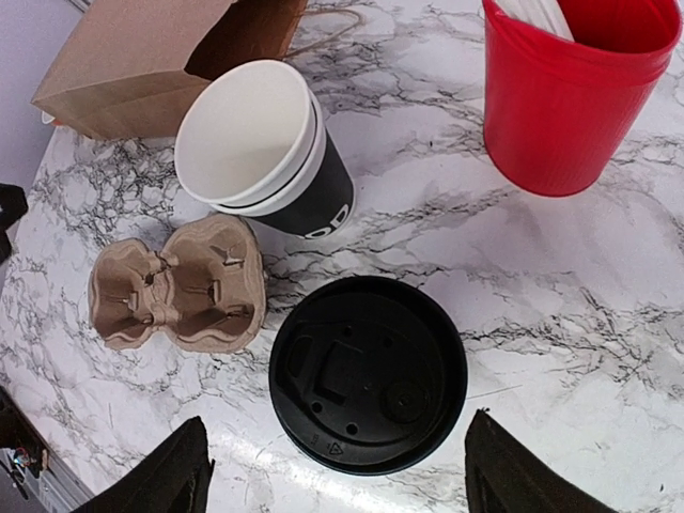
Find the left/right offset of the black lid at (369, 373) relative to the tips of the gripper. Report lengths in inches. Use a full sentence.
Taken left-right from the claw, the black lid at (369, 373) is located 0.5 in to the right.

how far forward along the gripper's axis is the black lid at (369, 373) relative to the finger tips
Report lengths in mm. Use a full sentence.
Projected onto the approach axis, the distance from the fingertips to the black lid at (369, 373) comes to 43 mm.

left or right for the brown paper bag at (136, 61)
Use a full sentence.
The lateral correction needed for the brown paper bag at (136, 61) is to the left.

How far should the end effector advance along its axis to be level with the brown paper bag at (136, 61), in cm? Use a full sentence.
For the fingertips to be even with the brown paper bag at (136, 61), the arm must advance 25.3 cm.

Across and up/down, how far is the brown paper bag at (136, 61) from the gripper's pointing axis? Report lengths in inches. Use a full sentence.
In gripper coordinates, pointing the fingers straight at the brown paper bag at (136, 61) calls for a shift of 6.9 in to the left and 4.9 in up.

